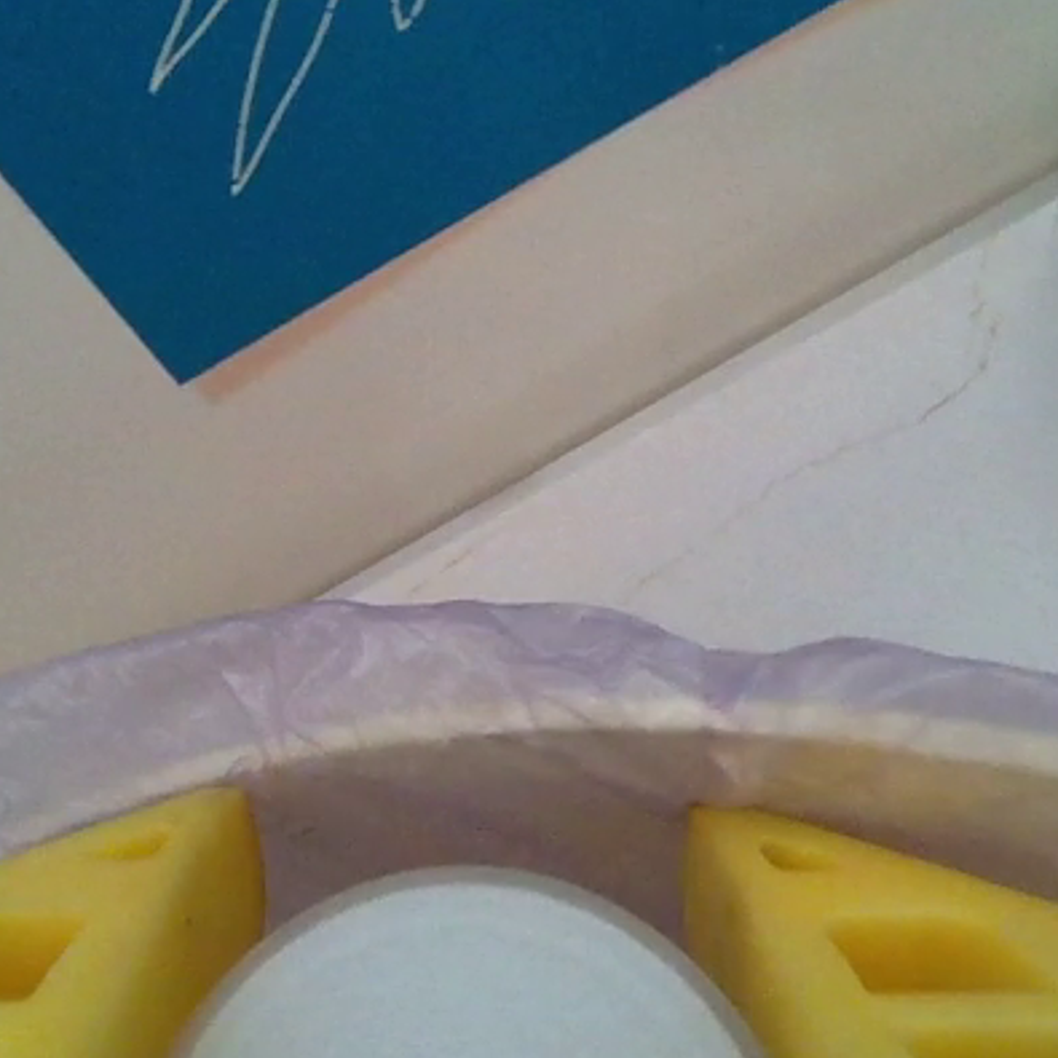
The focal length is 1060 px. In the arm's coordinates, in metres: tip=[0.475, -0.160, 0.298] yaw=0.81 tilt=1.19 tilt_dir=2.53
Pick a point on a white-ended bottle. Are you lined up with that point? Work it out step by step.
White-ended bottle: pixel (467, 1000)
Where the gripper would land if lowered straight down: (471, 854)
Offset right in the image ≈ 0.009 m
Offset up in the image ≈ -0.018 m
Image right, in the arm's axes = (cos(yaw), sin(yaw)) = (cos(0.81), sin(0.81)) = (0.689, 0.724)
Image up, in the arm's axes = (-sin(yaw), cos(yaw)) = (-0.724, 0.689)
Move = offset right × image right + offset up × image up = 0.009 × (0.689, 0.724) + (-0.018) × (-0.724, 0.689) = (0.019, -0.006) m
Target = tip + move = (0.475, -0.160) + (0.019, -0.006) = (0.494, -0.166) m
Length of the move = √(0.019² + (-0.006)²) = 0.01992 m
Lined up (within 0.02 m)? 0.01992 < 0.02, so yes
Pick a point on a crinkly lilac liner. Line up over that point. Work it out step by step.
Crinkly lilac liner: pixel (480, 678)
Where the gripper would land if lowered straight down: (471, 854)
Offset right in the image ≈ 0.008 m
Offset up in the image ≈ 0.006 m
Image right, in the arm's axes = (cos(yaw), sin(yaw)) = (cos(0.81), sin(0.81)) = (0.689, 0.724)
Image up, in the arm's axes = (-sin(yaw), cos(yaw)) = (-0.724, 0.689)
Move = offset right × image right + offset up × image up = 0.008 × (0.689, 0.724) + 0.006 × (-0.724, 0.689) = (0.001, 0.010) m
Target = tip + move = (0.475, -0.160) + (0.001, 0.010) = (0.476, -0.150) m
Length of the move = √(0.001² + 0.010²) = 0.010 m
Already lined up (within 0.02 m)? 0.010 < 0.02, so yes
